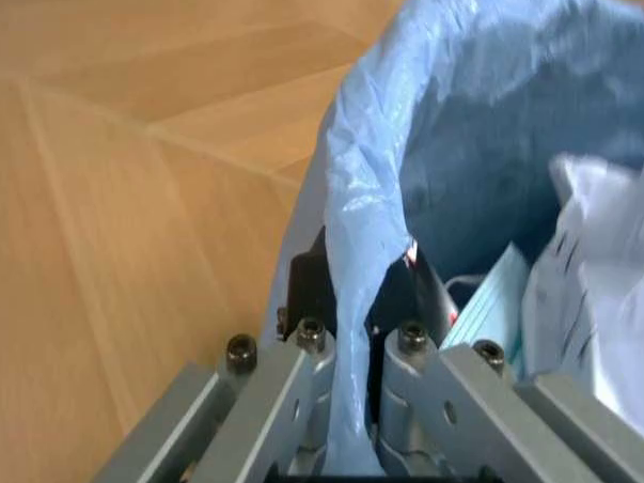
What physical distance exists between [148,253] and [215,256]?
8.6 centimetres

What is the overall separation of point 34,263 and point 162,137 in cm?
22.2

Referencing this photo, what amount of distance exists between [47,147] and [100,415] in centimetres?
31.9

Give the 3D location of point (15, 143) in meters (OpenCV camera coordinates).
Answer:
(-0.440, -0.105, 0.479)

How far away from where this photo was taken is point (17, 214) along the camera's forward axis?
17.10 inches

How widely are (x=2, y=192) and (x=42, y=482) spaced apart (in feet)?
0.966

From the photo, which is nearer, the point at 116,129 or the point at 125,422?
the point at 125,422

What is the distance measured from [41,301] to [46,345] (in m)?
0.045

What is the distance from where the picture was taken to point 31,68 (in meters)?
0.547

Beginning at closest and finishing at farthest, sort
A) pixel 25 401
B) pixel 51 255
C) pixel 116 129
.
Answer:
pixel 25 401 < pixel 51 255 < pixel 116 129

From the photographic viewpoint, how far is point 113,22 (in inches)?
25.36

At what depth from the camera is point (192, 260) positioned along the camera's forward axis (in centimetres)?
46.7

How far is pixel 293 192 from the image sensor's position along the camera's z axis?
559 mm

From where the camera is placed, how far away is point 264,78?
0.672 metres

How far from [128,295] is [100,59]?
1.203 feet

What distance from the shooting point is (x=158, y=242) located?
1.528ft

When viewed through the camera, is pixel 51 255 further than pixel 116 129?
No

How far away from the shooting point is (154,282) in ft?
1.440

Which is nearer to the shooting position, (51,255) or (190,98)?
(51,255)

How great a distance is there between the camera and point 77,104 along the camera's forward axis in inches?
21.17

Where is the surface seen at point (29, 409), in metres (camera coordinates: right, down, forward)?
(-0.306, 0.132, 0.347)

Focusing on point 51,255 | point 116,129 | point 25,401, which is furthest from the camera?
point 116,129

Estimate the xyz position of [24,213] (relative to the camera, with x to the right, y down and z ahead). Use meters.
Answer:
(-0.391, -0.028, 0.438)
